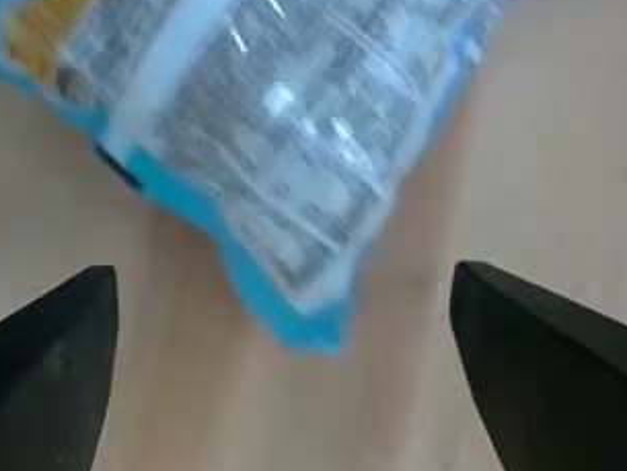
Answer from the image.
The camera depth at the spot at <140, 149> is 0.141 m.
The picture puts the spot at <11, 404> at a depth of 0.064 m.
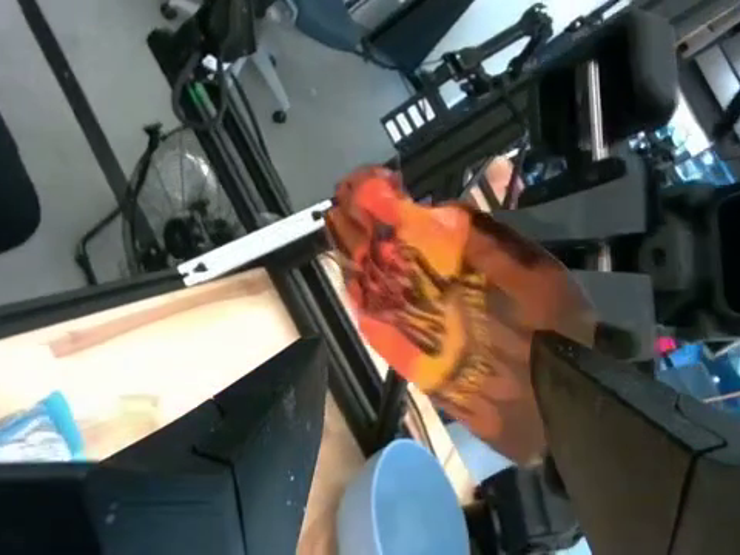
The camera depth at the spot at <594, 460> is 0.079 m.
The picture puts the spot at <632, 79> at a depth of 0.179 m.
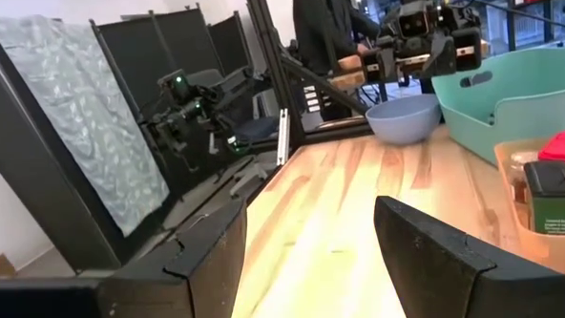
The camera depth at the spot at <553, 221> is 0.241 m.
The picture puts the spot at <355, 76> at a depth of 1.666 m.
